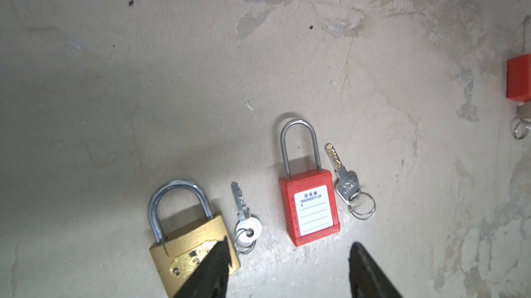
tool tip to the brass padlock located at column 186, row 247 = 3.5 inches.
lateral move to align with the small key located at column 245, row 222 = 1.3 inches to the left.
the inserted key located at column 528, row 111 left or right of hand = Right.
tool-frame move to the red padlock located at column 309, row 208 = 0.6 inches to the right, 1.5 inches down, 2.5 inches forward.
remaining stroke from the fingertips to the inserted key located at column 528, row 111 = 6.9 inches.
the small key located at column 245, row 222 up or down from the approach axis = Down.
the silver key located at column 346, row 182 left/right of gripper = Right.
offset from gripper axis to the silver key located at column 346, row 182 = 2.0 inches to the right, 1.7 inches down.
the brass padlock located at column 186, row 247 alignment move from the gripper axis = 2.6 inches to the left, 1.7 inches down.
